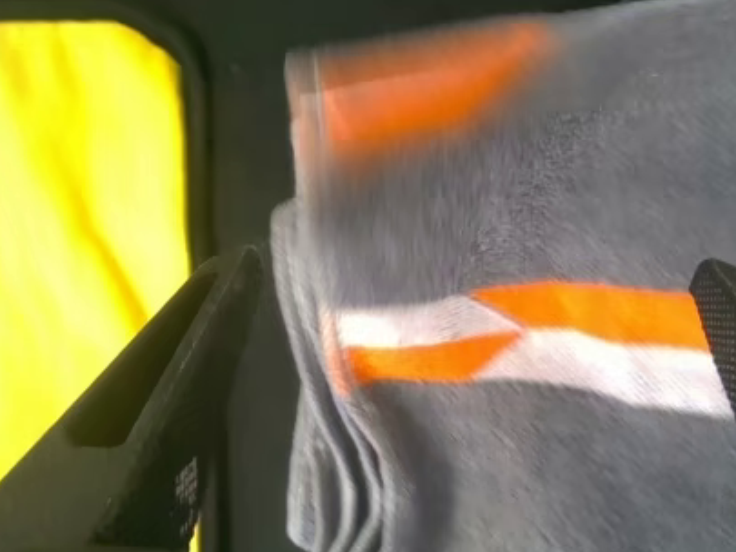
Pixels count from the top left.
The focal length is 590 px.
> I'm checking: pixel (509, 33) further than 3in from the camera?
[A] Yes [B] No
[A] Yes
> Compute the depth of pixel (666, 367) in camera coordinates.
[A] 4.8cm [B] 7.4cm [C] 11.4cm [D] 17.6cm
[D] 17.6cm
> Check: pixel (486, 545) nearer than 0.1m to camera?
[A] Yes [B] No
[B] No
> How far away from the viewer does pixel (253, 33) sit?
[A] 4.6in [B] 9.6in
[B] 9.6in
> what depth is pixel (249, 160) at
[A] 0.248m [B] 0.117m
[A] 0.248m
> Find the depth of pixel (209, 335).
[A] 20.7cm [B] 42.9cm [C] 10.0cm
[C] 10.0cm
